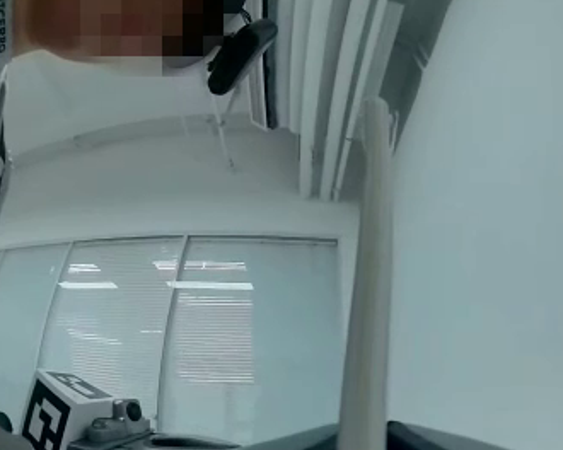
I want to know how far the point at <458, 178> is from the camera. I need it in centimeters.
Around 76.3 cm.
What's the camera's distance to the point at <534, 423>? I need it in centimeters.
Around 23.6 cm.
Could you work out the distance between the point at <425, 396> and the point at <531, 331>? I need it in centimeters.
Around 59.1 cm.
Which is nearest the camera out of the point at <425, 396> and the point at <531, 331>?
The point at <531, 331>.
